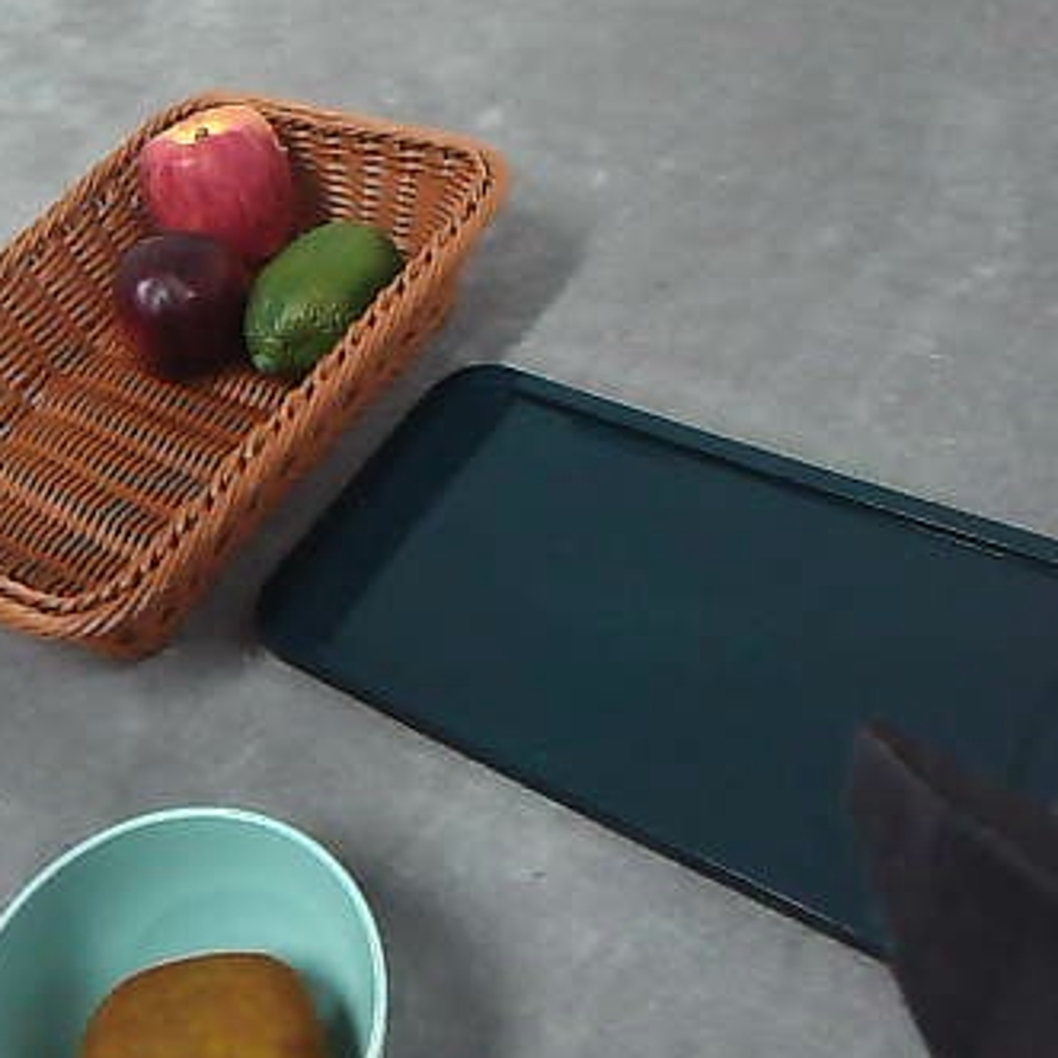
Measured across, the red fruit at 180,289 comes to 0.05 m.
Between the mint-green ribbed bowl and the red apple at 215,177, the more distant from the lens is the red apple.
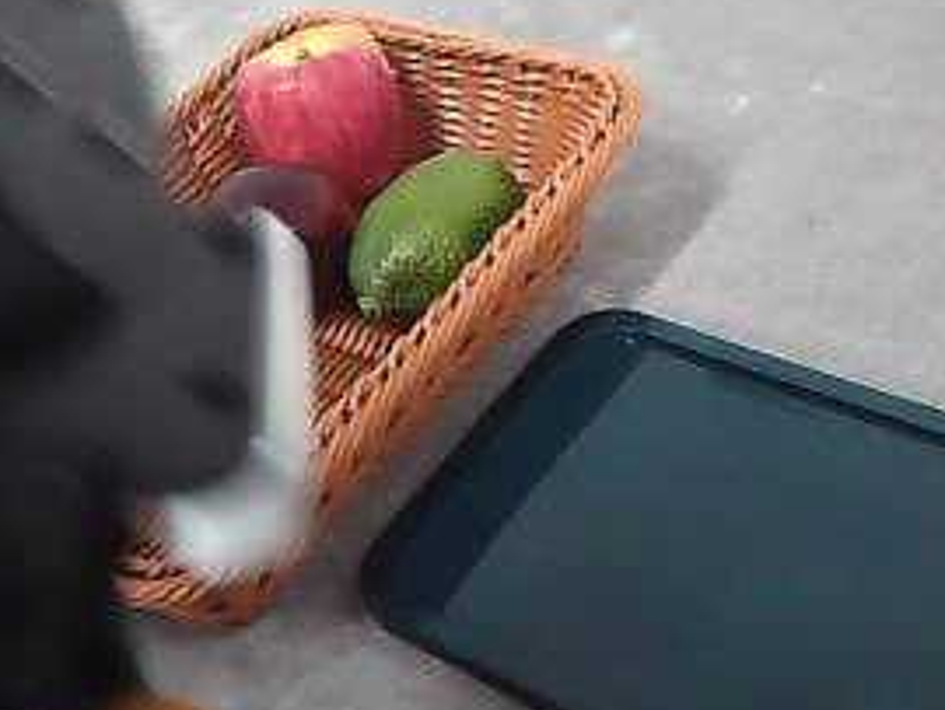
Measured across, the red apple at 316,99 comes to 0.07 m.
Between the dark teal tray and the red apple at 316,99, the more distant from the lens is the red apple.
